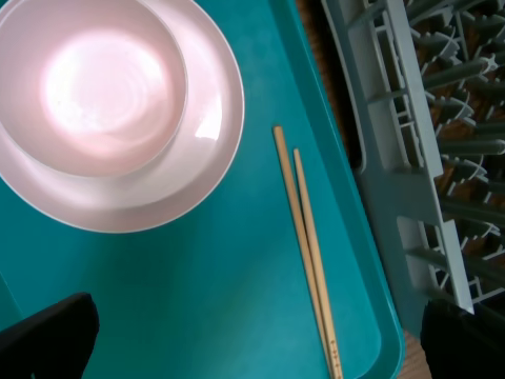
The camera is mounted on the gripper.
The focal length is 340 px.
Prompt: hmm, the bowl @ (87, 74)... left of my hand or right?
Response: Easy: left.

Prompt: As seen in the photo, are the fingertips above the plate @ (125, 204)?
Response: No.

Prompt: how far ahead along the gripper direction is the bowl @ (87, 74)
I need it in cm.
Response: 19.1 cm in the pointing direction.

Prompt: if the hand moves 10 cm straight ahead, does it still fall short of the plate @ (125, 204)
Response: yes

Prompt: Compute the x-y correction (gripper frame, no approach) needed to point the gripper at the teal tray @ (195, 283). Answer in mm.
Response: Shift 55 mm to the left and 124 mm down.

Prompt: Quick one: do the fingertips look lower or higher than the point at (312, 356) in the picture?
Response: The fingertips are higher in the picture.

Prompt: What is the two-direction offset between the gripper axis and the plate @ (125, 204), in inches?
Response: To center the plate @ (125, 204) on the tool axis, the gripper moves 4.1 in to the left and 2.1 in down.

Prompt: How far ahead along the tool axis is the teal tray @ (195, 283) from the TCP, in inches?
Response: Roughly 6.0 in.

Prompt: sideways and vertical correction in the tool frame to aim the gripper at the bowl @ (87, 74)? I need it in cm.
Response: The sideways and vertical offset from the gripper's axis to the bowl @ (87, 74) is 12.7 cm to the left and 3.9 cm up.

